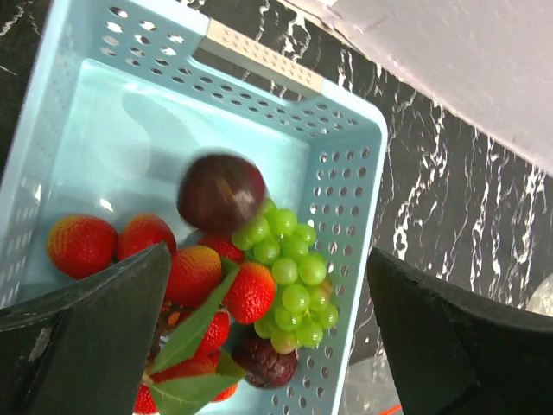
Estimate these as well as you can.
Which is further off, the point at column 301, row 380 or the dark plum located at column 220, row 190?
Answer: The point at column 301, row 380.
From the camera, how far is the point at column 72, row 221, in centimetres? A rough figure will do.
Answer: That's 19 centimetres.
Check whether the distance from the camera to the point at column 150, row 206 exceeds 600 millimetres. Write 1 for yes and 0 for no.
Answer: 0
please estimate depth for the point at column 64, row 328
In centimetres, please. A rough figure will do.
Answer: The point at column 64, row 328 sits about 7 centimetres away.
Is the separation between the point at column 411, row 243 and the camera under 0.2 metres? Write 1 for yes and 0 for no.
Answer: 0
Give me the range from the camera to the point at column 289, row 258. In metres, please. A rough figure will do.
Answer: Approximately 0.23 metres.
